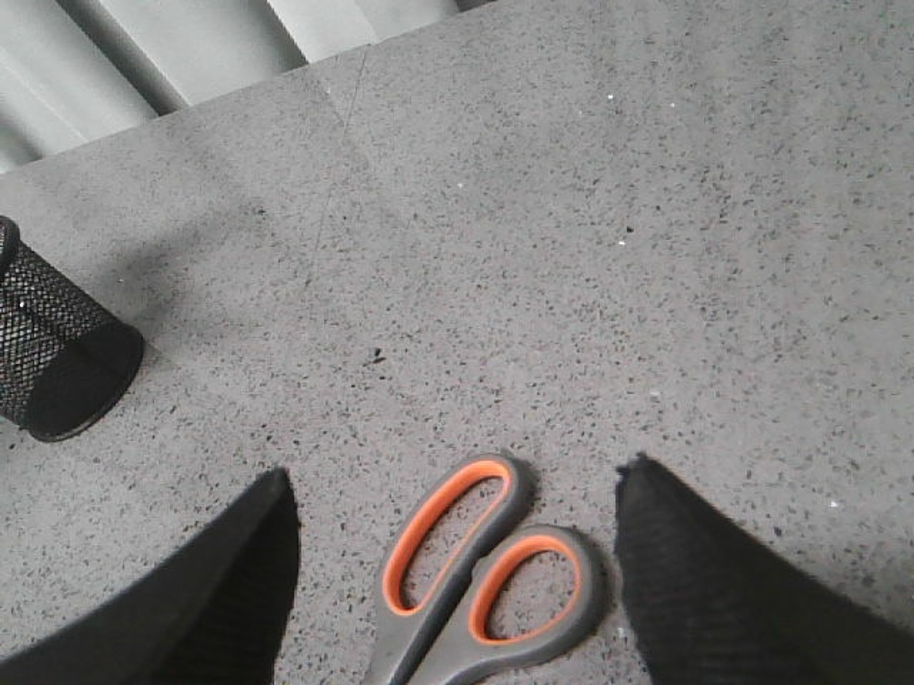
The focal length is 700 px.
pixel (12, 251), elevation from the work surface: 91 mm
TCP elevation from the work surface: 134 mm
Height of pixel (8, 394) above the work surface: 34 mm
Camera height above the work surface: 238 mm
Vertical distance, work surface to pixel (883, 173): 0 mm
